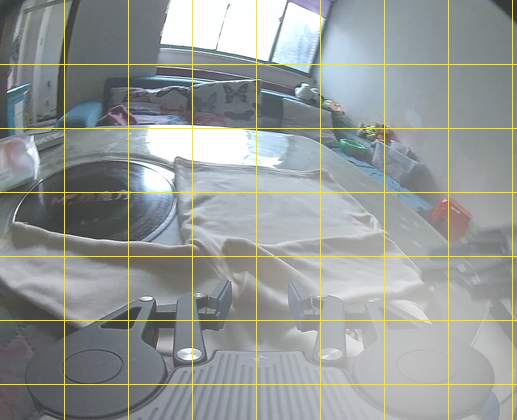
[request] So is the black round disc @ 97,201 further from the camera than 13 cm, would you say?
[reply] Yes.
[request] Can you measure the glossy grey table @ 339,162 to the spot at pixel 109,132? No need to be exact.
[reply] 60 cm.
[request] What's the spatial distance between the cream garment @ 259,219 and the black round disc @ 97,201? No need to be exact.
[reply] 21 cm.
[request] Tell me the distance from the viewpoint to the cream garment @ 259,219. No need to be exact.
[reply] 29 cm.
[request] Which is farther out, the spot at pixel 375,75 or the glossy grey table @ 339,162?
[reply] The spot at pixel 375,75.
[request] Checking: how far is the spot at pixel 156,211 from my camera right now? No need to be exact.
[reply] 26 cm.
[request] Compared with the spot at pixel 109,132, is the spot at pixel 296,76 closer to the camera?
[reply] No.
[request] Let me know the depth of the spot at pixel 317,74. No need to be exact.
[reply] 282 cm.
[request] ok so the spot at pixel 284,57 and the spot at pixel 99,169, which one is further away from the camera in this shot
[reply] The spot at pixel 284,57.
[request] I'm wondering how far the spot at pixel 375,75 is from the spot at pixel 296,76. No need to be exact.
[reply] 111 cm.
